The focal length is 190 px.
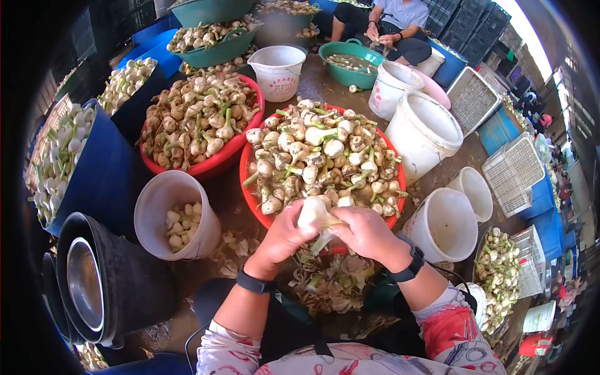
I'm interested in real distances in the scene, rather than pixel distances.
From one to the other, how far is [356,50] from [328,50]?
26.4 centimetres

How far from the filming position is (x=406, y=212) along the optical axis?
33.36 inches

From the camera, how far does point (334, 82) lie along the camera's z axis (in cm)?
118.9

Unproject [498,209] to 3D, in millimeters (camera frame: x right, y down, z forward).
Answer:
(1510, 165, 1046)

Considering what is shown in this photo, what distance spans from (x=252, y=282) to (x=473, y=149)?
6.282 ft

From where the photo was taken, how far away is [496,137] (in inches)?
47.01

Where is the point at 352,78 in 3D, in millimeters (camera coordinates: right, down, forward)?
(241, -737, 1112)

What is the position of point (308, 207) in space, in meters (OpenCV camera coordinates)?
(-0.012, 0.027, 0.284)

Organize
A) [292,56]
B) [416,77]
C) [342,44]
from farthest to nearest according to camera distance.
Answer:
[342,44] → [416,77] → [292,56]

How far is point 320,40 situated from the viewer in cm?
155.6

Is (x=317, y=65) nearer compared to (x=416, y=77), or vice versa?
(x=416, y=77)

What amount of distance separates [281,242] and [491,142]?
2111mm

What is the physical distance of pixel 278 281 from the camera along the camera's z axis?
0.596 m

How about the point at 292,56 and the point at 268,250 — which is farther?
the point at 292,56

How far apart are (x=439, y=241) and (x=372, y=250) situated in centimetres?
71.9

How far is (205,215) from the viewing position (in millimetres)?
460

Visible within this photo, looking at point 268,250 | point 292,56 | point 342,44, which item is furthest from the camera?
point 342,44

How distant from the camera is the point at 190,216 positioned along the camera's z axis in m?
0.628

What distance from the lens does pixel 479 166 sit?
1185 millimetres

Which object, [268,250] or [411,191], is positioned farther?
[411,191]

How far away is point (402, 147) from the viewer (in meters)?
0.707

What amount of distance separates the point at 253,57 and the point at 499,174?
1.900 meters

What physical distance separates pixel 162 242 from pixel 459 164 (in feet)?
5.814
